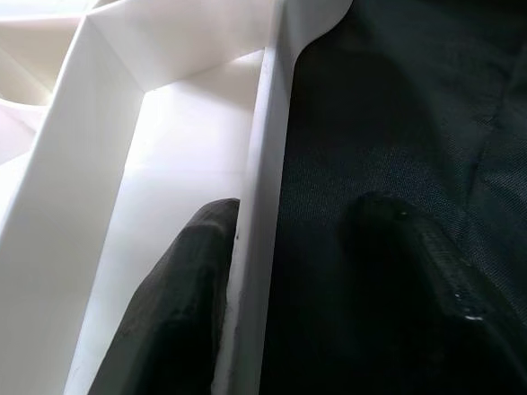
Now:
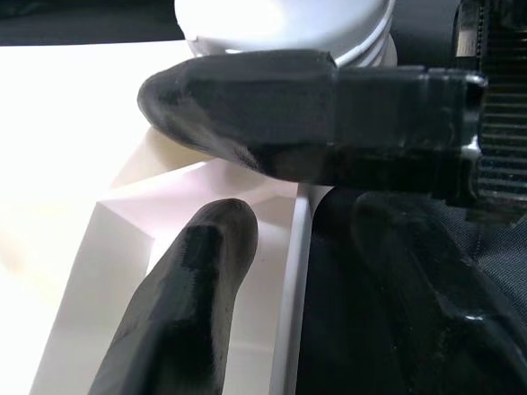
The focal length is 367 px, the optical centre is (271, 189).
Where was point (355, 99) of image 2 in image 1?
moved
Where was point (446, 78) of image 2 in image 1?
moved
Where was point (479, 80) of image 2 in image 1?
moved
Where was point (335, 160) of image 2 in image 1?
moved
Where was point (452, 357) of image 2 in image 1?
on the gripper
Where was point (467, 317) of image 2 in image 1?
on the gripper
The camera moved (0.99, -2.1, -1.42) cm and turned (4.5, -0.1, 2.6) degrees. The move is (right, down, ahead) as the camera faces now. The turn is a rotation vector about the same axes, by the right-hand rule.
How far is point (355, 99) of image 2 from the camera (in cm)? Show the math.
In image 1: it moved, so can't triangulate
Depth ≈ 6.1 cm
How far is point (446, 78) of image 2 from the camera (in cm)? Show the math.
In image 1: it moved, so can't triangulate
Depth ≈ 5.9 cm
